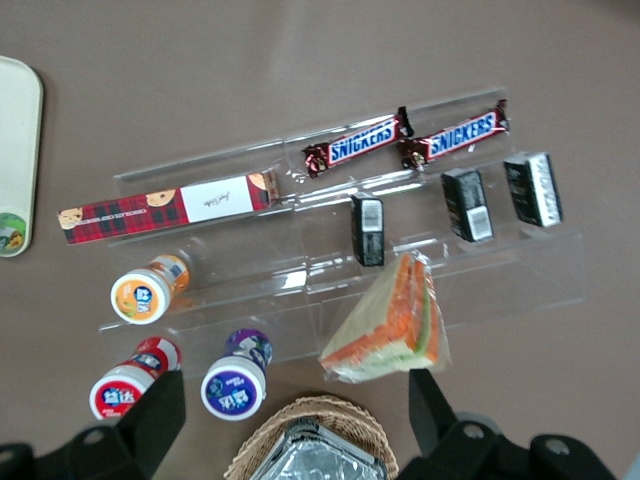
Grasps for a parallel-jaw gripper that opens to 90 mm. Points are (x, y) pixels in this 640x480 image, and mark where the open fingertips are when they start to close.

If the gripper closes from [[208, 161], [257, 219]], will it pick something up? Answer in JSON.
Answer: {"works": false, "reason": "off_balance"}

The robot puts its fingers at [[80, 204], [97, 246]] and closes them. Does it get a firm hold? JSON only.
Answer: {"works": false, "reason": "off_balance"}

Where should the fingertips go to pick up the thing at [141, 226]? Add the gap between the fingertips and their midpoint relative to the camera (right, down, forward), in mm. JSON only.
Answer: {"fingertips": [[145, 187], [162, 233]], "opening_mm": 57, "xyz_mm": [-202, -36, 454]}

